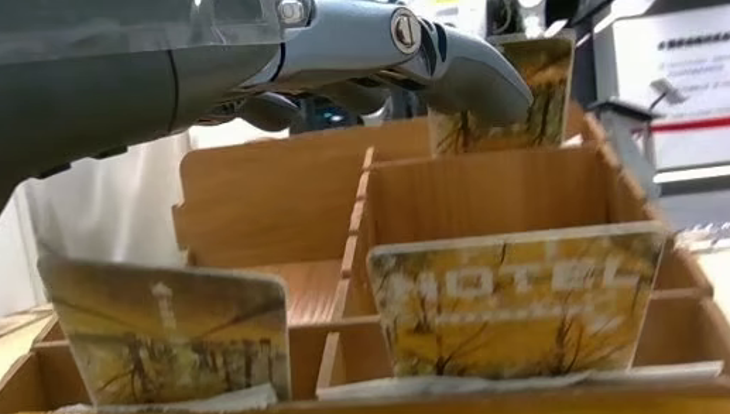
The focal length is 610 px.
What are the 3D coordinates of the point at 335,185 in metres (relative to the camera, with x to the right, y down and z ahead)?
(-0.014, -0.010, 0.286)

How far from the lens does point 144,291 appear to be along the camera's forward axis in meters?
0.131

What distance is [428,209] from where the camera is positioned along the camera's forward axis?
0.252 metres

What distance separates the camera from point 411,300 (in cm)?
12.0

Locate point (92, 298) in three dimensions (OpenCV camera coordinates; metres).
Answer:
(-0.061, 0.020, 0.133)

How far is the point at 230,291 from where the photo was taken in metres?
0.129

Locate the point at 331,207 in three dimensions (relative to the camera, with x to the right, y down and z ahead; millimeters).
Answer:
(-16, 0, 288)

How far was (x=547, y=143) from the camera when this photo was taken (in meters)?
0.245

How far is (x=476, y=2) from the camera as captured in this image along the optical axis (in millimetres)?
2139

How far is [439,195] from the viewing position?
25.0cm

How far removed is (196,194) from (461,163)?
0.125 m

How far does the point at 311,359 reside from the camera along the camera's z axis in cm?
16.6

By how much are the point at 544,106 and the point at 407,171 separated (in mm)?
58

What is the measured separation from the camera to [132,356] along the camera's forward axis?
0.475 ft
